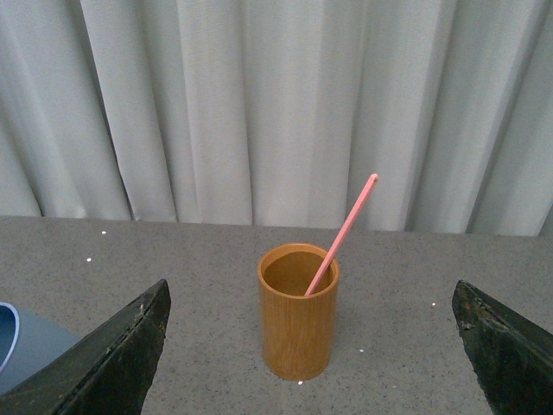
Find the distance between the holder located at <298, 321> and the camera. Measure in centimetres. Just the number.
33

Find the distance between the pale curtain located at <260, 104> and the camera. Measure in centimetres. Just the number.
54

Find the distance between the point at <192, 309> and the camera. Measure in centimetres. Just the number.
46

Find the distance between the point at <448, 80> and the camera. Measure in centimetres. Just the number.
53

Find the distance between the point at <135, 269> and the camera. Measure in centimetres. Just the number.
53

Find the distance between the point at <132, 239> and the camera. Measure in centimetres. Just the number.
60

